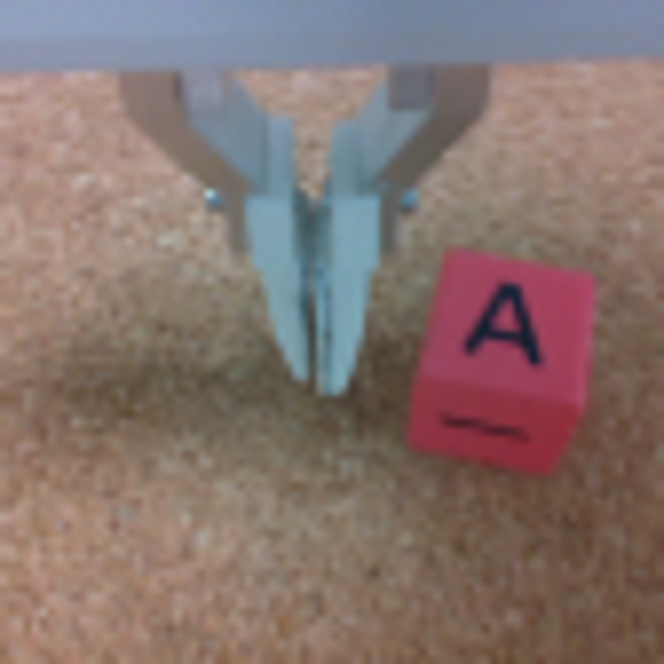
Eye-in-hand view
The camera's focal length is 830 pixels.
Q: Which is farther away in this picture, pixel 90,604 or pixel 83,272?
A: Pixel 83,272.
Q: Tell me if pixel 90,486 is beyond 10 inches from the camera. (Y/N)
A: N.
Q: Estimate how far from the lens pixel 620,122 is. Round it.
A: 10 inches.
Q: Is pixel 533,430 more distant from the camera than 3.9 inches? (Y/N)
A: Y.
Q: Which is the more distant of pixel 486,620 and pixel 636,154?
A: Pixel 636,154.
